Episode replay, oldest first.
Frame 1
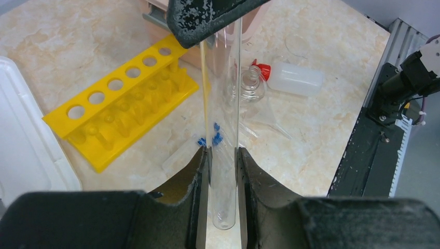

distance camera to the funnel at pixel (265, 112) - 46.8 centimetres
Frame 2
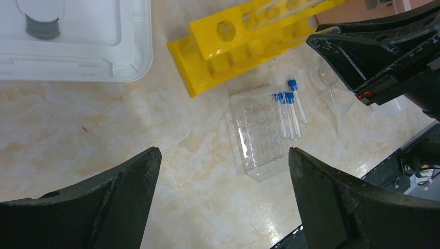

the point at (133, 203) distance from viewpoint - 10.6 centimetres
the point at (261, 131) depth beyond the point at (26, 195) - 12.0 centimetres
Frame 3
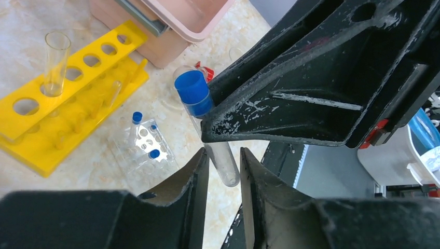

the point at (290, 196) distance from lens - 7.1 centimetres
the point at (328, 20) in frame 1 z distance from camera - 62.3 centimetres
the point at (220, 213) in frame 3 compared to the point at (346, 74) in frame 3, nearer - The point at (346, 74) in frame 3
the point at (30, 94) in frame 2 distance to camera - 23.9 centimetres
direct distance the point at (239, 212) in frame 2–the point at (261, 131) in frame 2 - 13.6 centimetres
